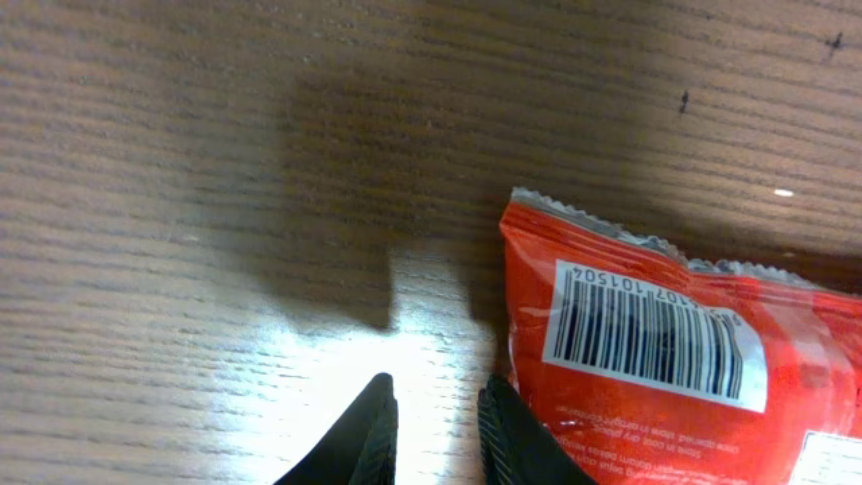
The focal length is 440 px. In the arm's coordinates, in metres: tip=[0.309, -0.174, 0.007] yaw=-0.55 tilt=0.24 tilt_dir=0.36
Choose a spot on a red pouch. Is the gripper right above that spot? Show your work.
Red pouch: pixel (687, 359)
Where the gripper would land: (420, 355)
Offset right in the picture: about 0.049 m
Offset up in the picture: about 0.015 m
Picture right, in the arm's axes = (cos(yaw), sin(yaw)) = (cos(-0.55), sin(-0.55)) = (0.853, -0.523)
Picture up, in the arm's axes = (-sin(yaw), cos(yaw)) = (0.523, 0.853)
Move = offset right * picture right + offset up * picture up = 0.049 * (0.853, -0.523) + 0.015 * (0.523, 0.853) = (0.050, -0.013) m
Target = tip + move = (0.309, -0.174) + (0.050, -0.013) = (0.359, -0.187) m
Length of the move = sqrt(0.050^2 + (-0.013)^2) = 0.052 m
Lined up (within 0.02 m)? 0.052 >= 0.02, so no
